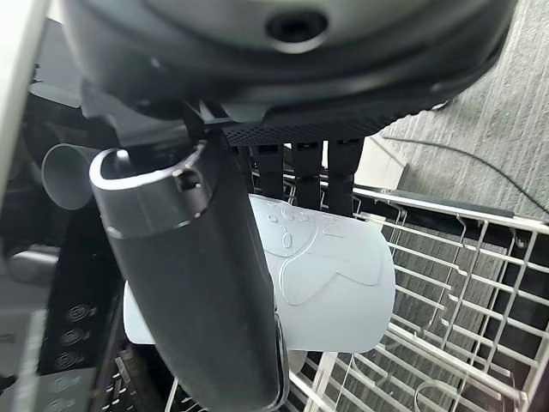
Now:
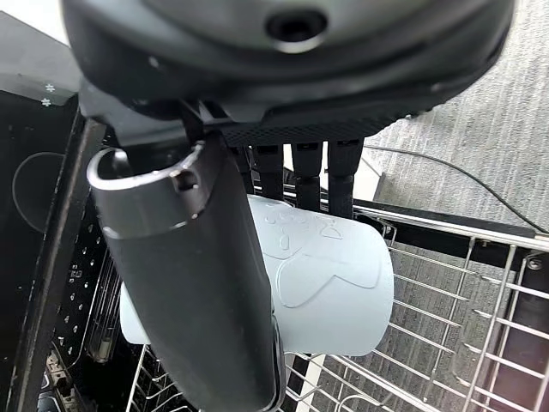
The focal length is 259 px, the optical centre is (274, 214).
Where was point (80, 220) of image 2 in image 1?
hidden
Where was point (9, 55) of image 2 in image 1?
hidden
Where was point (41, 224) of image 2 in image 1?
hidden
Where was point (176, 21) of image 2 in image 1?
on the gripper
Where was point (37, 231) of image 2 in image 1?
hidden
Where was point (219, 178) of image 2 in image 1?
on the gripper
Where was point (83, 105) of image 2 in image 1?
on the gripper
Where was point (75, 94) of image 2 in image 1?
hidden
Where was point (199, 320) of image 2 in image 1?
on the gripper
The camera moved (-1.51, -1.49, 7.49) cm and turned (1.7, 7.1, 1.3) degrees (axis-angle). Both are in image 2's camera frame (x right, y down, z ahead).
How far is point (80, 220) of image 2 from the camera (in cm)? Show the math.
In image 1: hidden, so can't triangulate
Depth by eye ~ 19.4 cm
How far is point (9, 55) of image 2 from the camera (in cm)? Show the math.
In image 1: hidden, so can't triangulate
Depth by eye ~ 14.2 cm
